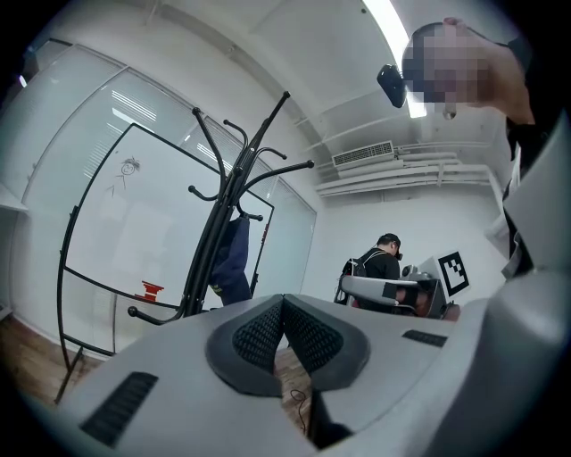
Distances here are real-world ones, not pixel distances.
the spot at pixel (319, 187) to the spot at pixel (361, 189) dist: 0.76 m
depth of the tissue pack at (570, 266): no tissue pack in view
depth reading for the stand at (224, 215): 0.31 m
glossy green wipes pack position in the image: not found
